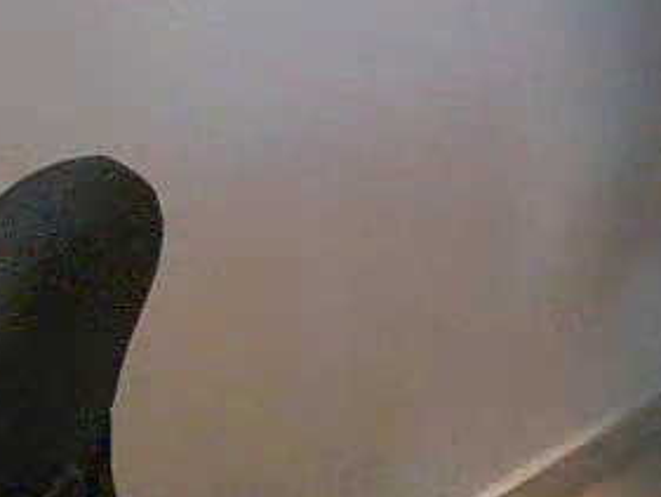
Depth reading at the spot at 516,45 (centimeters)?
48.3
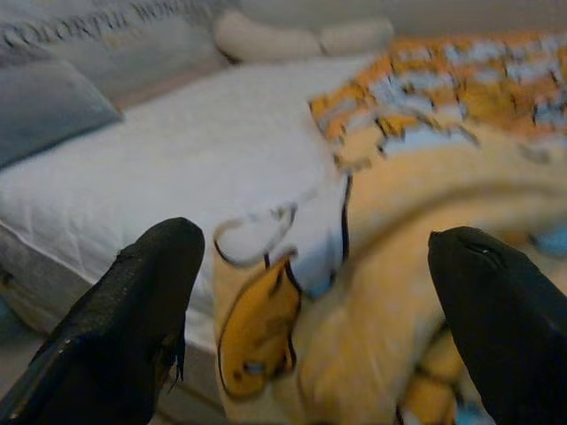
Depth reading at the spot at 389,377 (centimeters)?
29.0
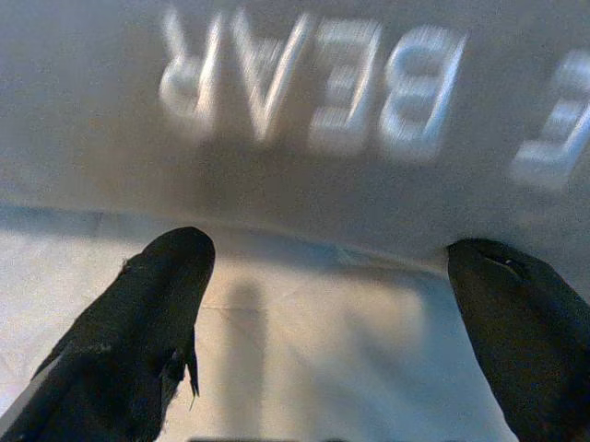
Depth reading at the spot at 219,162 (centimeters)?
9.3
